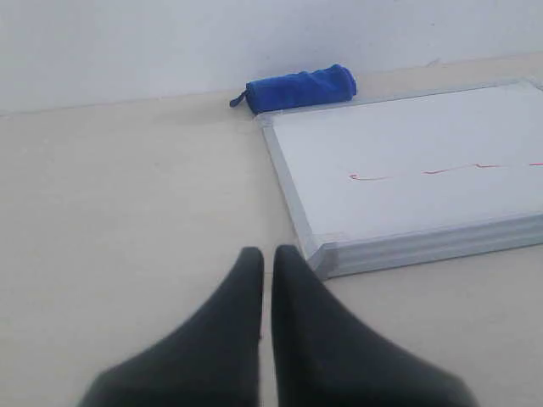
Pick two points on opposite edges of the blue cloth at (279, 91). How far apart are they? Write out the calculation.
Real size ≈ 17.2 cm
Opposite edges: (236, 98), (354, 80)
Size in the image = √((354 - 236)² + (98 - 80)²) = 119 px
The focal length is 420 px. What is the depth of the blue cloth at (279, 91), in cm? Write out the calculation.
Distance = focal length × real size / size in the image = 420 × 17.2 / 119 = 60.7 cm
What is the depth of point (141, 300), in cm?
33.8
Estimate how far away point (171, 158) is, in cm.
51.5
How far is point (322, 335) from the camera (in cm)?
7.5
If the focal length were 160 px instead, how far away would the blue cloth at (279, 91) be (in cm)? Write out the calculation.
Distance = focal length × real size / size in the image = 160 × 17.2 / 119 = 23.1 cm
